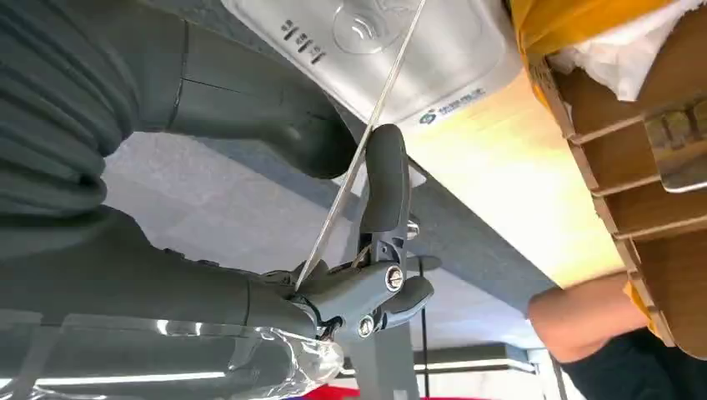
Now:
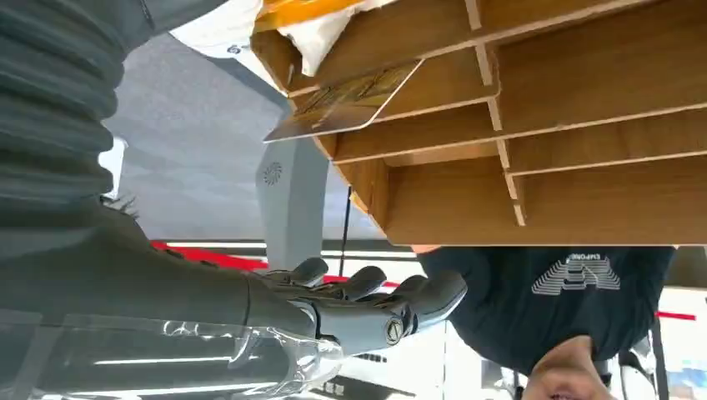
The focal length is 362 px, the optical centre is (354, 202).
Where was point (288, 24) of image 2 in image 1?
[598, 33]
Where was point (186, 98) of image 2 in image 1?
[256, 225]
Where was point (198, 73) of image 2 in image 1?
[267, 200]
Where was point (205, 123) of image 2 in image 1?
[273, 247]
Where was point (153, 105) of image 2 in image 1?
[226, 235]
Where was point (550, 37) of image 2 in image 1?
out of view
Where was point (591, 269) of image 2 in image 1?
out of view
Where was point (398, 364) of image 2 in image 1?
out of view
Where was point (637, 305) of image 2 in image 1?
out of view
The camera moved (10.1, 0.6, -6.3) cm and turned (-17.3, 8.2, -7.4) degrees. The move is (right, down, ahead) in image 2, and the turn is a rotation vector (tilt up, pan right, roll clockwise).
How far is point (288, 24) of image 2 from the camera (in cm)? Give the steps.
In image 1: (598, 33)
Lens distortion: small
Corrected for the turn = (598, 33) rotated by (17.3, -8.2, 7.4) degrees = (594, -64)
Shift in x = 594 - 288 = 306 px
Pixels from centre = 594 - 354 = 240 px
Depth = (focal length · move right - pixels from centre · move ahead) / shift = (362 · 10.1 - 240 · (-6.3)) / 306 = (3656.2 - (-1512)) / 306 = 5168.2 / 306 = 16.9 cm
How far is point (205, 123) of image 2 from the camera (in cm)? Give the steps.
In image 1: (273, 247)
Lens distortion: small
Corrected for the turn = (273, 247) rotated by (17.3, -8.2, 7.4) degrees = (217, 121)
Shift in x = 217 - 205 = 12 px
Pixels from centre = 217 - 354 = -137 px
Depth = (focal length · move right - pixels from centre · move ahead) / shift = (362 · 10.1 - (-137) · (-6.3)) / 12 = (3656.2 - 863.1) / 12 = 2793.1 / 12 = 232.8 cm
